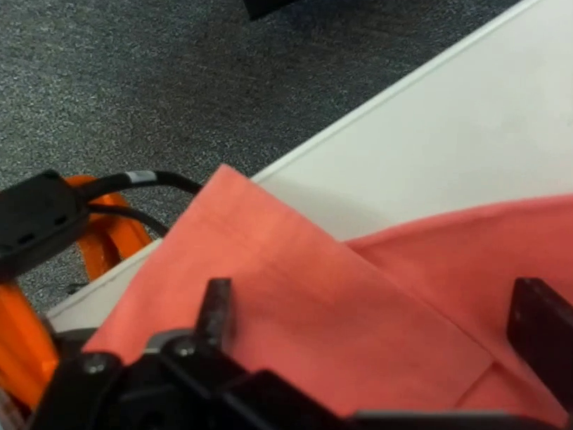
How long would a straight line from the orange clamp at (x=0, y=334) to the spot at pixel (x=524, y=243) be? roughly 0.166 m
Figure out whether the spot at pixel (x=327, y=100) or the orange clamp at (x=0, y=334) is nearer the camera. the orange clamp at (x=0, y=334)
What's the range from the camera to the spot at pixel (x=517, y=187)? roughly 0.169 m
